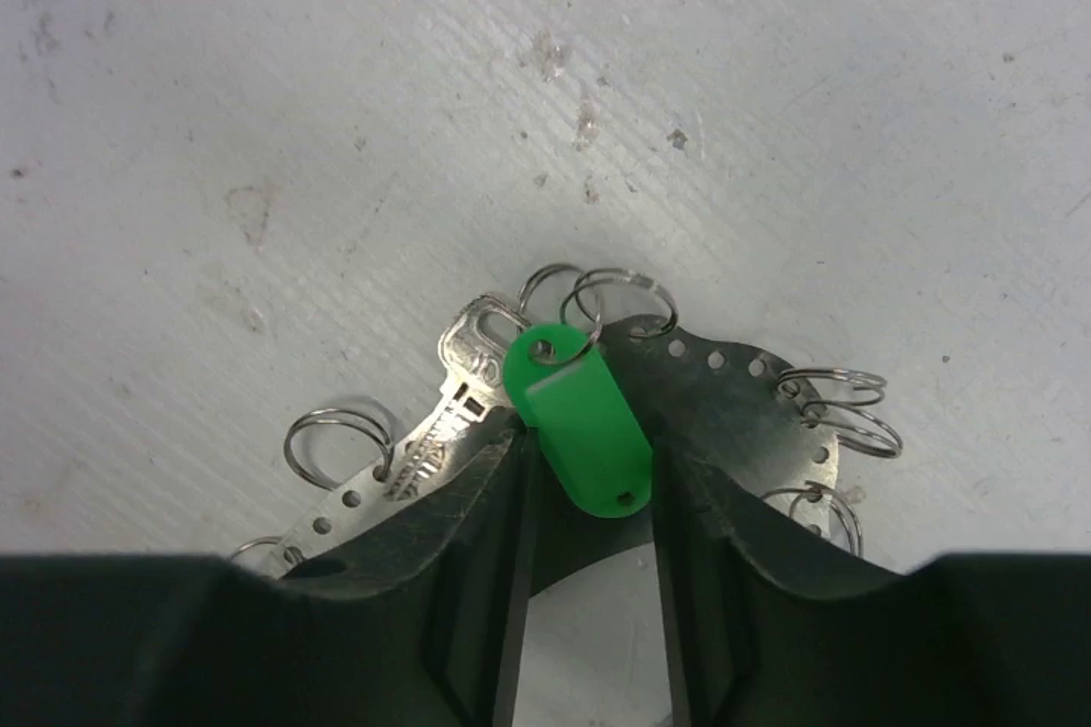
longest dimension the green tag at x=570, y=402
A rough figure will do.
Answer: 2 inches.
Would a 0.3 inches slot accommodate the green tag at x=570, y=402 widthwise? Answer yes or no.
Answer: No.
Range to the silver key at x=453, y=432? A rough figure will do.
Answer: 6 inches.
